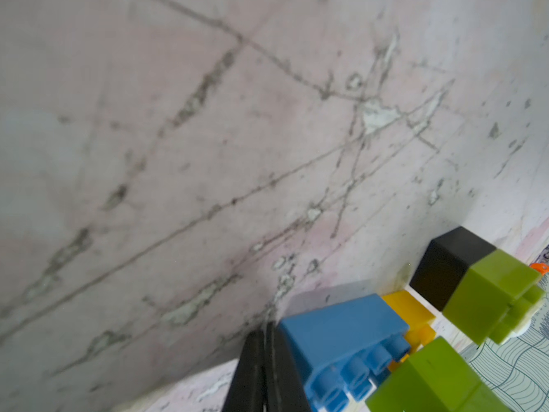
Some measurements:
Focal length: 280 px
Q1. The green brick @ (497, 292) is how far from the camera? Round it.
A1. 5in

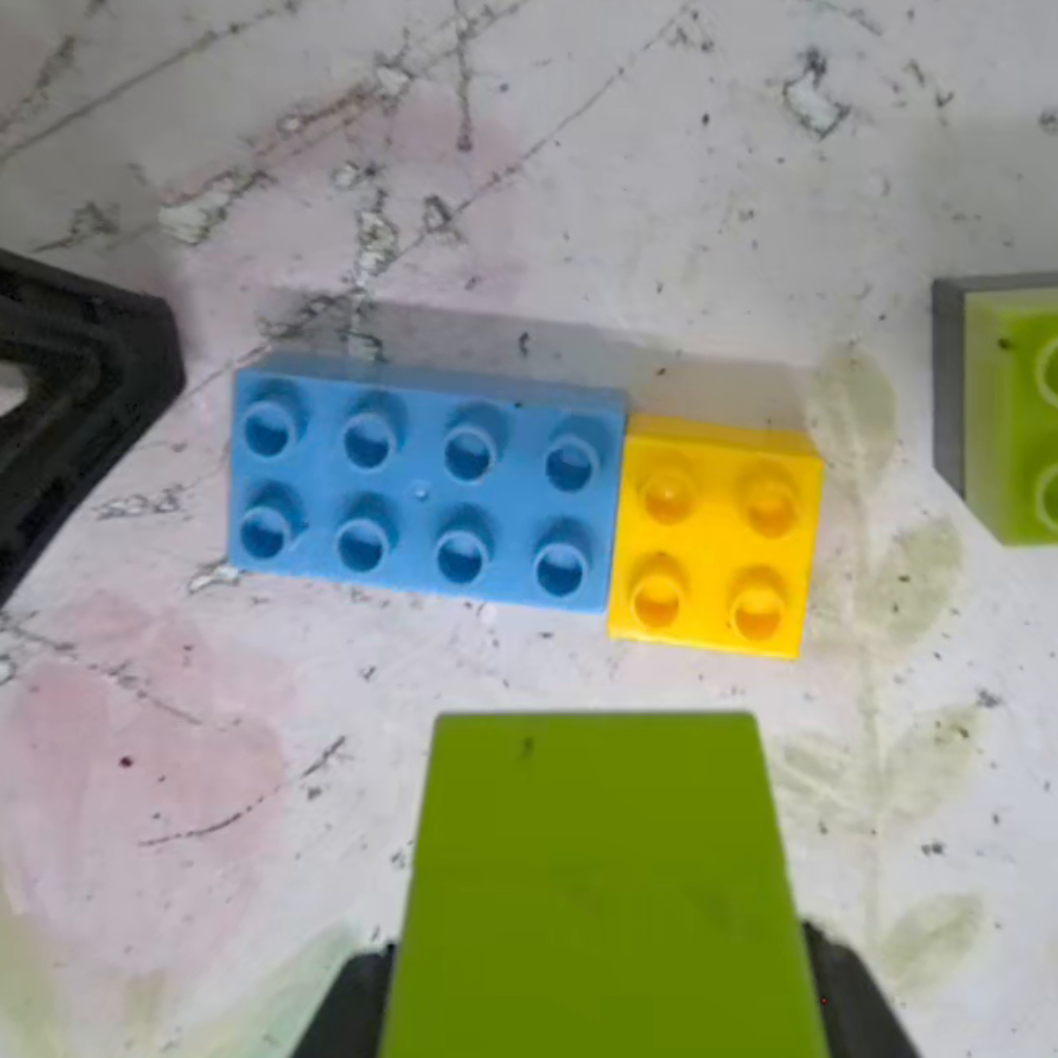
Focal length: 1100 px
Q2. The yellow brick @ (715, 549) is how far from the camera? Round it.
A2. 7in

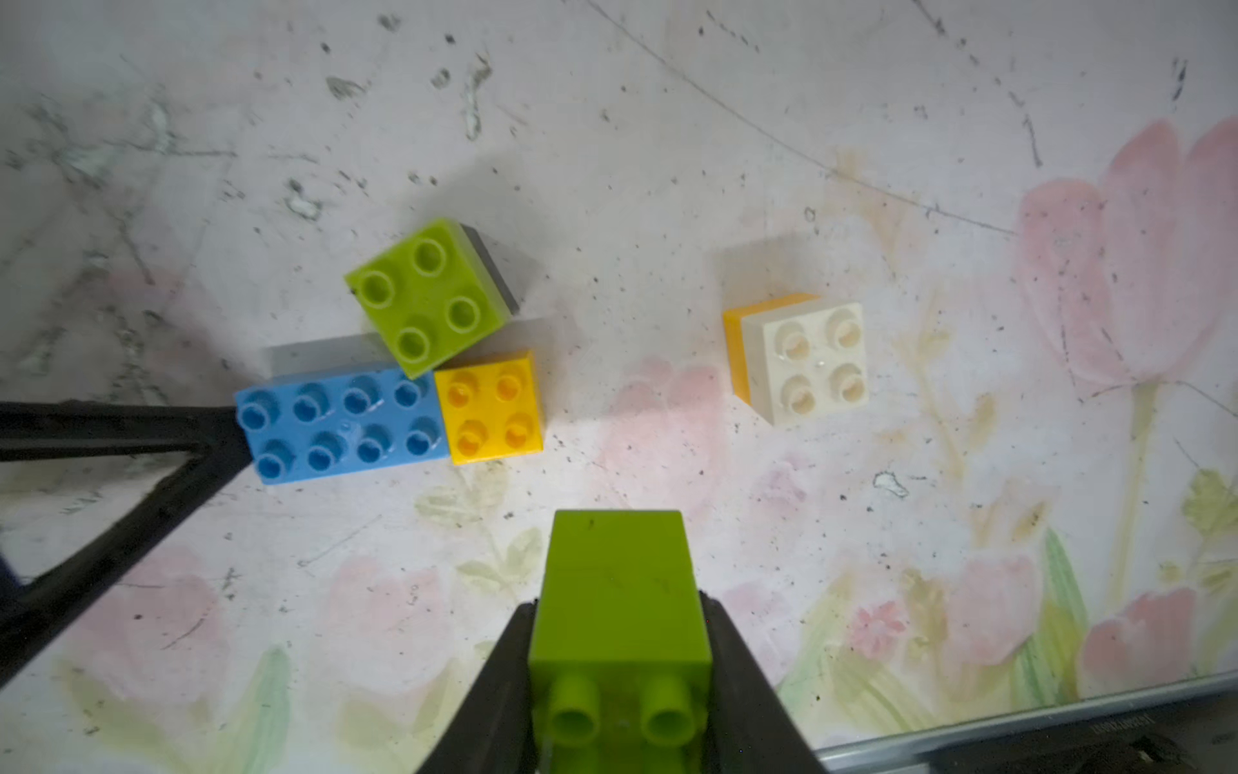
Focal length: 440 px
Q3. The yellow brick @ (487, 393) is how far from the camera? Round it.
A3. 6in

